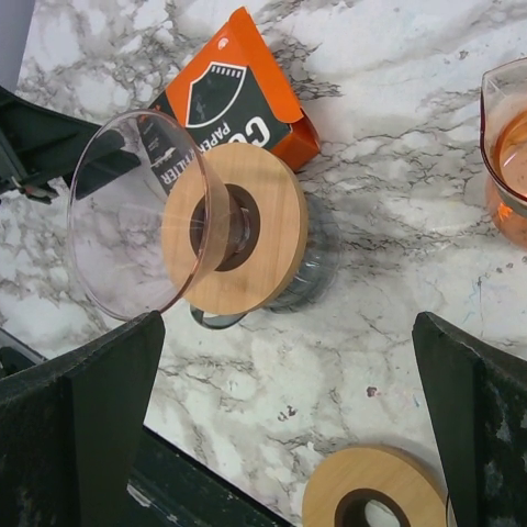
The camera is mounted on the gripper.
Counting only the direction the gripper points, the orange filter box at 232,96 is ahead of the jaw tips by 270 millimeters.
With respect to the fingers, the orange filter box at 232,96 is located on the left.
